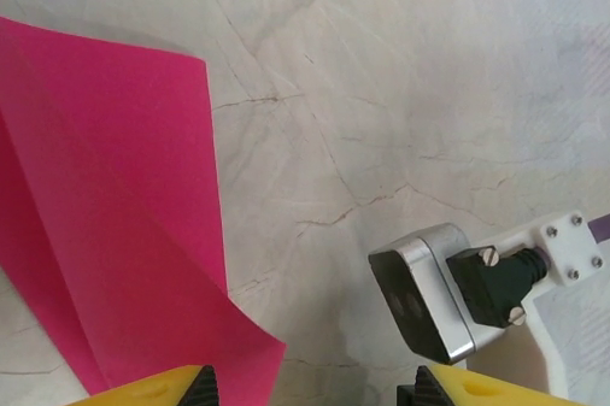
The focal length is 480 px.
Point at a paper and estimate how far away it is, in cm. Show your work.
Pixel: (78, 164)
Edge pixels: (8, 273), (211, 134)
Size in pixels = √((211 - 8)² + (273 - 134)²) = 246 px
Physical size ≈ 6.6 cm
Distance from the camera = focal length × physical size / size in pixels = 480 × 6.6 / 246 = 12.9 cm
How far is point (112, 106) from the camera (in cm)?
12.6
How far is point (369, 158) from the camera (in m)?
0.199
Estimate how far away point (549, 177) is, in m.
0.336
